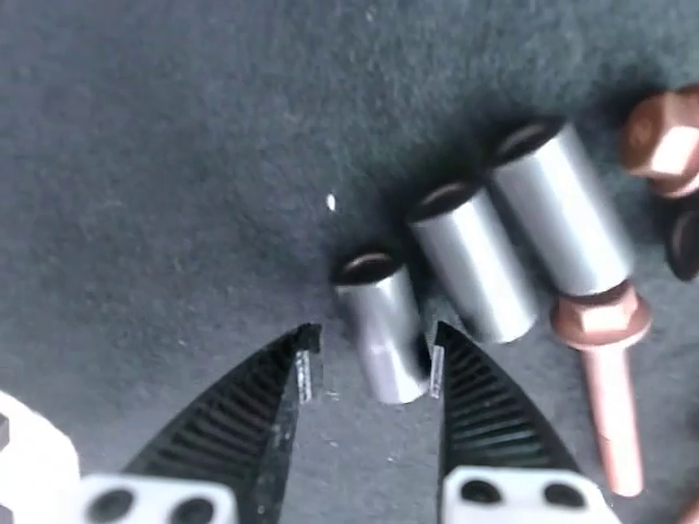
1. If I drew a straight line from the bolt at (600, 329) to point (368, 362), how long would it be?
Going straight from the bolt at (600, 329) to point (368, 362) covers 2.3 inches.
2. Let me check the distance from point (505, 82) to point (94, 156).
Between point (505, 82) and point (94, 156), the distance is 3.8 inches.
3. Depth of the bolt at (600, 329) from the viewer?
The bolt at (600, 329) has a depth from the camera of 4.7 inches.
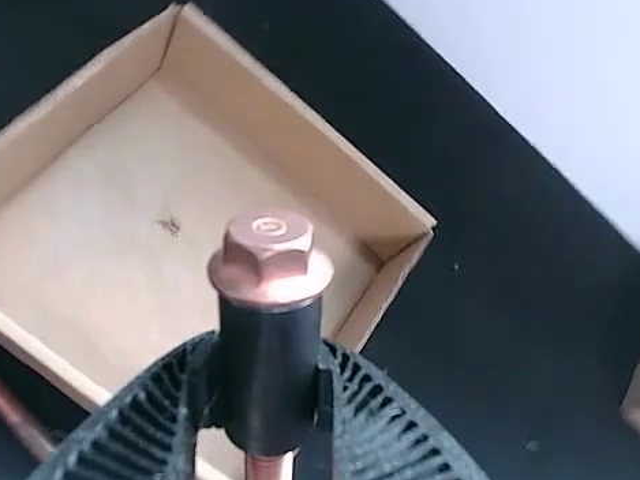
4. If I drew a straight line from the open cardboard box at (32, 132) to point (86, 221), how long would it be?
Going straight from the open cardboard box at (32, 132) to point (86, 221) covers 1.9 inches.
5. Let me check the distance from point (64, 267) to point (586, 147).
Between point (64, 267) and point (586, 147), the distance is 12.4 inches.
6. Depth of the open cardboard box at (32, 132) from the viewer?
The open cardboard box at (32, 132) has a depth from the camera of 9.2 inches.
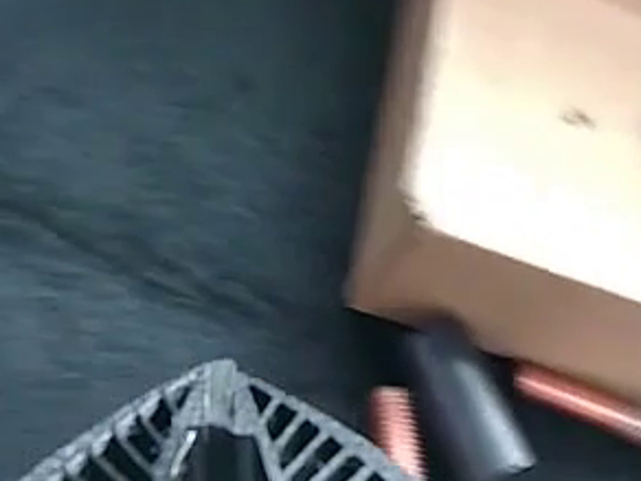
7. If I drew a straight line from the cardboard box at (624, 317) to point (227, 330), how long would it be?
Going straight from the cardboard box at (624, 317) to point (227, 330) covers 3.2 inches.
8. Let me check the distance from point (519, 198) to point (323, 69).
Between point (519, 198) and point (323, 69), the distance is 2.4 inches.
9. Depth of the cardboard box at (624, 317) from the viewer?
The cardboard box at (624, 317) has a depth from the camera of 8.0 inches.
